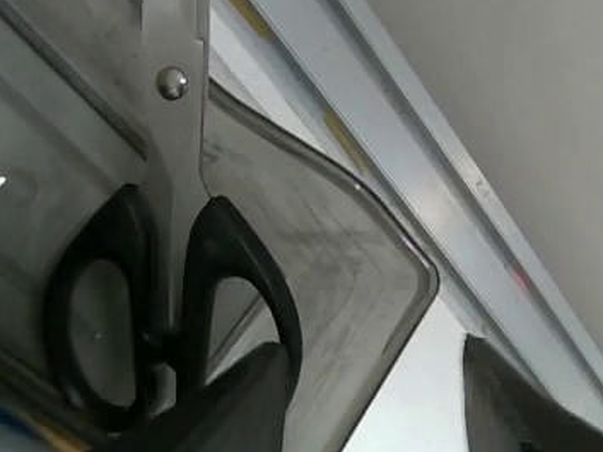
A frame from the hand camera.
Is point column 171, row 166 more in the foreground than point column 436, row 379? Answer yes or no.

Yes

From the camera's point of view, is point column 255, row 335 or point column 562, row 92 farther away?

Point column 562, row 92

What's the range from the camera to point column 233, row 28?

23.7 cm

